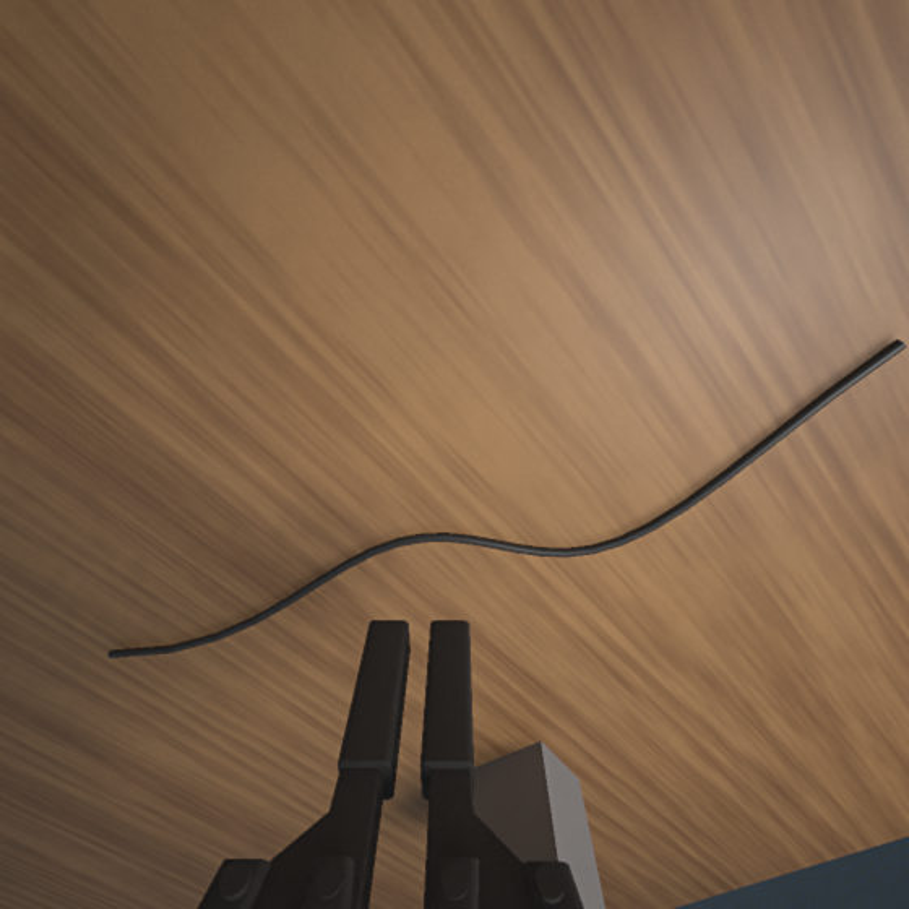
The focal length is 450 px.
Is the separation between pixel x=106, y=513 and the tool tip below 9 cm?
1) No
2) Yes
1)
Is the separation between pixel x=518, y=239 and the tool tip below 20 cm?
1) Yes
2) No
1)
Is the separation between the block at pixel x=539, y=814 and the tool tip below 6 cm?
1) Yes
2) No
2)
